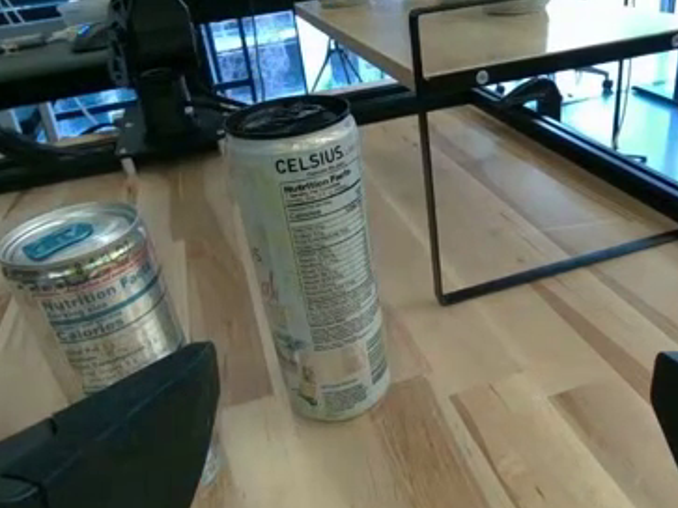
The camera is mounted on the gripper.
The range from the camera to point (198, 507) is 0.28 meters.
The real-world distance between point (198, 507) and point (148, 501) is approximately 0.22 meters.
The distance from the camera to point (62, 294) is 0.23 meters.
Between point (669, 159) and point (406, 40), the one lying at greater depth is point (669, 159).
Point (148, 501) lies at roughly 0.08 meters from the camera.
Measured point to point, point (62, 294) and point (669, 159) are 2.87 meters apart.
